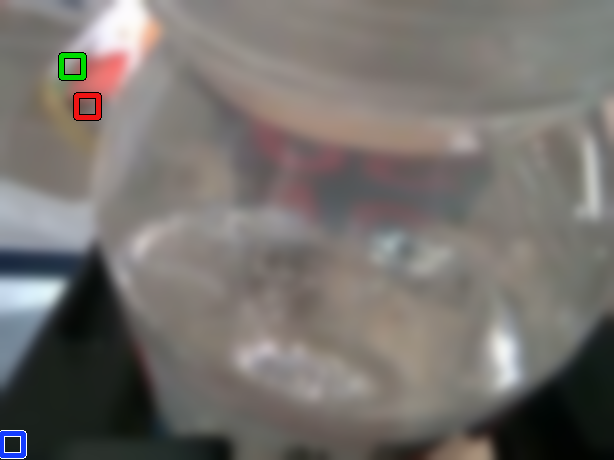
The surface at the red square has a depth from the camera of 12.0in.
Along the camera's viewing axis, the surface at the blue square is 2.8in out.
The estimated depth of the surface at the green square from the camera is 12.0in.
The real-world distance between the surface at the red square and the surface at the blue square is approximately 10.8in.
